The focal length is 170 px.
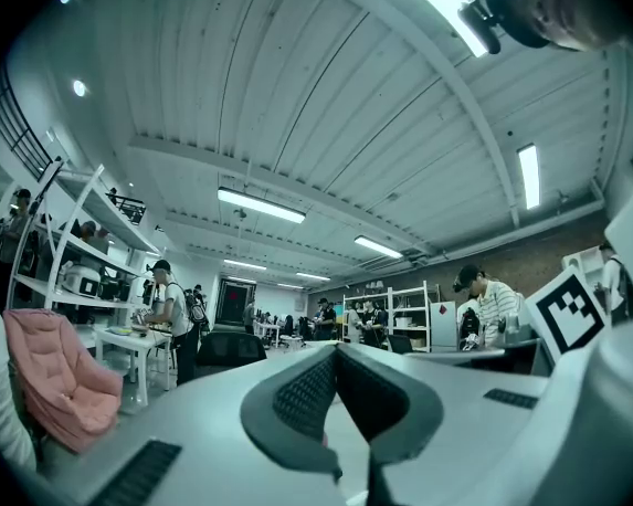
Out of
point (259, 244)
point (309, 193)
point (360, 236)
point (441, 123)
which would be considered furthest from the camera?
point (259, 244)

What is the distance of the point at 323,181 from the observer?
7.185ft

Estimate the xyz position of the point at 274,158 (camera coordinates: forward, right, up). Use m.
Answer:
(1.893, -0.523, 1.155)

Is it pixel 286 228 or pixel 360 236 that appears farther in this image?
pixel 286 228

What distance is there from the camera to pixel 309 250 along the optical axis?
14.001ft

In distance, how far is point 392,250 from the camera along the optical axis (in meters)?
3.14

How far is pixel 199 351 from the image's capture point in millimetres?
637

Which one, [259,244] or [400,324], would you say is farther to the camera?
[259,244]

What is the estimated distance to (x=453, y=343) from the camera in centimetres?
222.6

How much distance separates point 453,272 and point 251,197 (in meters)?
4.25

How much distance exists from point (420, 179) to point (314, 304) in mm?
3976

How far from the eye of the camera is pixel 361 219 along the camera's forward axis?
2580 mm

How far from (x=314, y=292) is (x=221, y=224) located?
9.948 ft

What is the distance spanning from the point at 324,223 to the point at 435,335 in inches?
123.84

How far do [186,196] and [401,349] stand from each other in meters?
4.56

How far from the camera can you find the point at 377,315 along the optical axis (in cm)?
294.9

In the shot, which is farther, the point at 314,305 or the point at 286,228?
the point at 314,305

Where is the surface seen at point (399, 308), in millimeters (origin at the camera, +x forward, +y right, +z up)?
(3583, 1981, -1339)

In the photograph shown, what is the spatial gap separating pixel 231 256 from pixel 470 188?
5.49 meters

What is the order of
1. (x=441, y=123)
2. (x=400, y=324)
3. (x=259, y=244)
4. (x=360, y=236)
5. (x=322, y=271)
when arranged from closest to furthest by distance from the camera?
(x=441, y=123), (x=360, y=236), (x=400, y=324), (x=259, y=244), (x=322, y=271)

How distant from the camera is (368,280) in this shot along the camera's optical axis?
172.44 inches

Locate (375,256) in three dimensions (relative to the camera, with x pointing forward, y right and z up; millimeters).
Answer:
(4385, 1600, -98)

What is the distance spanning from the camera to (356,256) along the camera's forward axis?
455.6 cm
